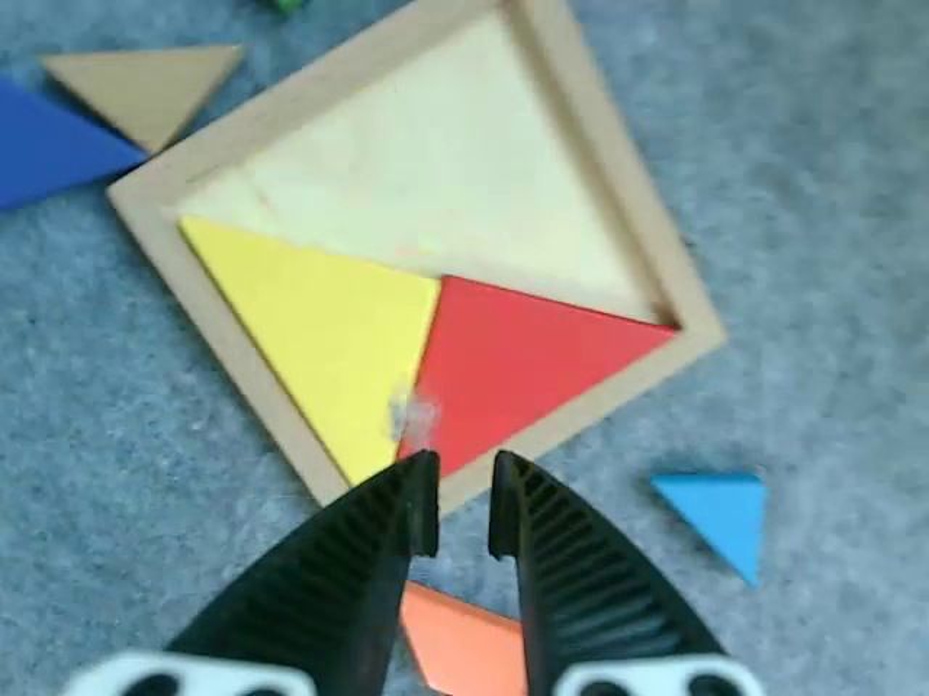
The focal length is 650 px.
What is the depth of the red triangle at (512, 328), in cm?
18.0
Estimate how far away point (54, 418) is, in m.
0.175
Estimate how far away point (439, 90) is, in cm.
17.0
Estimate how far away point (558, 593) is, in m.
0.089
